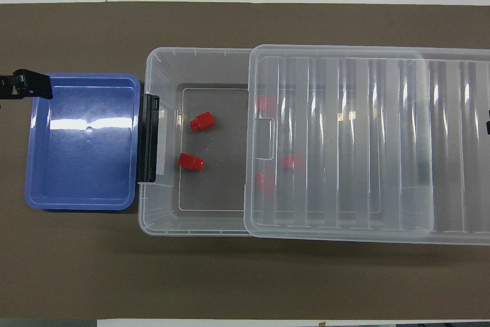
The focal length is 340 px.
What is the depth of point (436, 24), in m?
0.89
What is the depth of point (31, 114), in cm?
84.3
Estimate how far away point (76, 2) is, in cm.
90.5
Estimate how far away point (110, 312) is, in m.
0.81
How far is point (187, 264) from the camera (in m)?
0.82
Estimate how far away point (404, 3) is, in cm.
89.8
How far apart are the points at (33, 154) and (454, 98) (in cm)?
95.9
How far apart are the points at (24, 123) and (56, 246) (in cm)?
31.8
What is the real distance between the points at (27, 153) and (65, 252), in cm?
26.0
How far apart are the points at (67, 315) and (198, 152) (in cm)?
49.2
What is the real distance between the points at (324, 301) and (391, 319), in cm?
16.4
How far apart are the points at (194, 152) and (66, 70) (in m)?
0.40
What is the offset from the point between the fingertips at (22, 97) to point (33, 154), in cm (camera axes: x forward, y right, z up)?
24.9, -14.0, -10.2
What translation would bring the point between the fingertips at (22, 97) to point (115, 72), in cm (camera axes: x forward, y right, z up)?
29.4, 4.2, 10.7
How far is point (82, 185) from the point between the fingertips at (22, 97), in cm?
31.6
